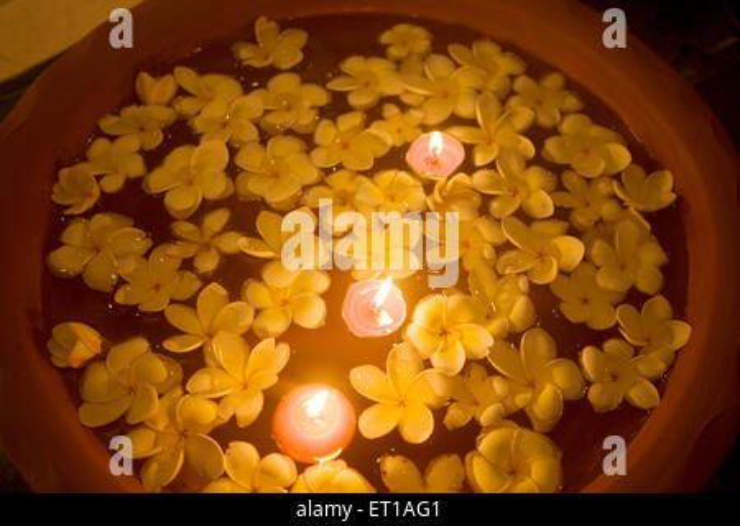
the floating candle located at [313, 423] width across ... 46 millimetres
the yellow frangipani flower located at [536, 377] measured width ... 54 millimetres
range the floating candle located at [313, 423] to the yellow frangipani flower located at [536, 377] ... 130 millimetres
